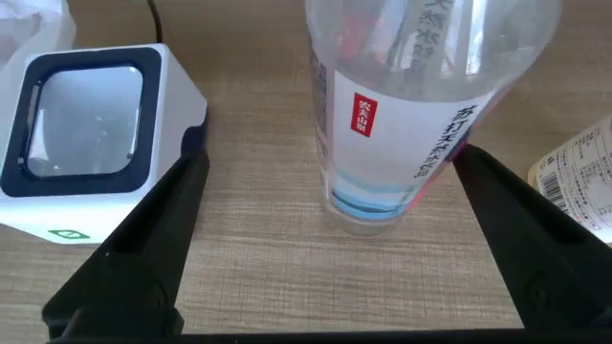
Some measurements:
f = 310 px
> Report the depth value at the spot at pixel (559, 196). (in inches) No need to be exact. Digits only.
7
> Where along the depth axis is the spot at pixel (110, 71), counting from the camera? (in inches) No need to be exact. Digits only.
7
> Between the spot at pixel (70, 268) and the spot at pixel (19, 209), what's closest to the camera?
spot at pixel (19, 209)
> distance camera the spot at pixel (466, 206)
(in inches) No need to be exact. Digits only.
8
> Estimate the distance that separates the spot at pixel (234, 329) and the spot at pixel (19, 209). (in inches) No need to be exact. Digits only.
5
